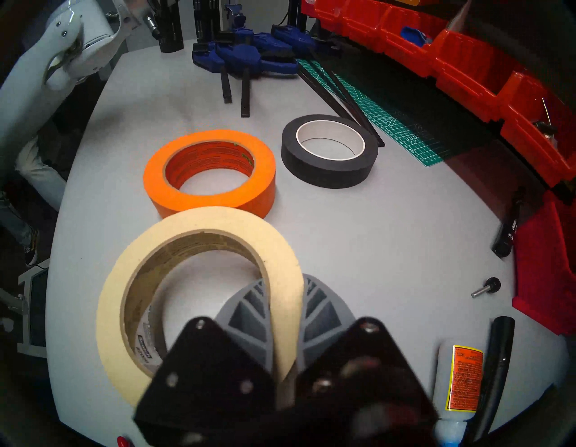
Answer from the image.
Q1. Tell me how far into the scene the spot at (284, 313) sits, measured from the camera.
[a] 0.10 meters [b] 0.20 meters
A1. [a]

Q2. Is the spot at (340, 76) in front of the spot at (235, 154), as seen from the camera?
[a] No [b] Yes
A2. [a]

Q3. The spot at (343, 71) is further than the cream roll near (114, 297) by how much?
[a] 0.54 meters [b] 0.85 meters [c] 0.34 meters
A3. [c]

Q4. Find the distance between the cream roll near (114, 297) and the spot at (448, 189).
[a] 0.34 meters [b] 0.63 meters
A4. [a]

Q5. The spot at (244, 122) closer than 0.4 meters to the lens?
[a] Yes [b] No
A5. [a]

